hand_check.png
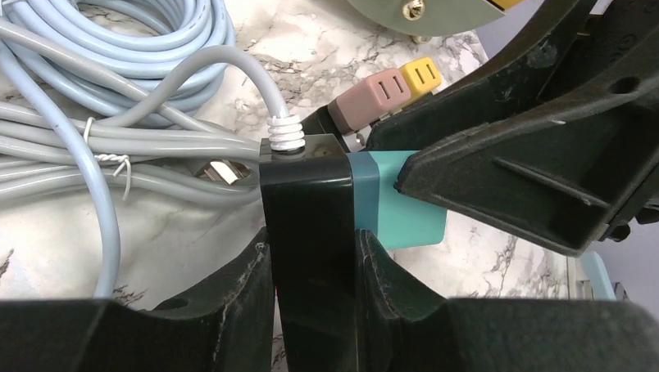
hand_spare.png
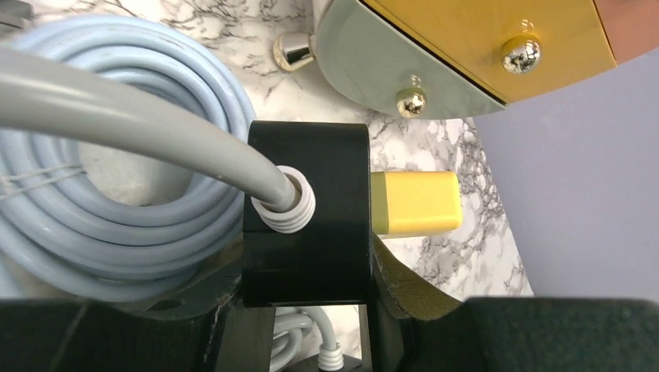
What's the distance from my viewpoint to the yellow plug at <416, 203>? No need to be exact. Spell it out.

fifteen centimetres

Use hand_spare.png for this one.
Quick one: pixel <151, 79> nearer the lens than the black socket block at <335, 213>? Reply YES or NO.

NO

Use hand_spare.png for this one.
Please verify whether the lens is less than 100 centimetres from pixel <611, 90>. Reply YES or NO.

YES

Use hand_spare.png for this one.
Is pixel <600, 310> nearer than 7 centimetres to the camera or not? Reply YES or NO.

YES

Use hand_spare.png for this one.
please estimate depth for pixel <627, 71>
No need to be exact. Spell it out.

forty-one centimetres

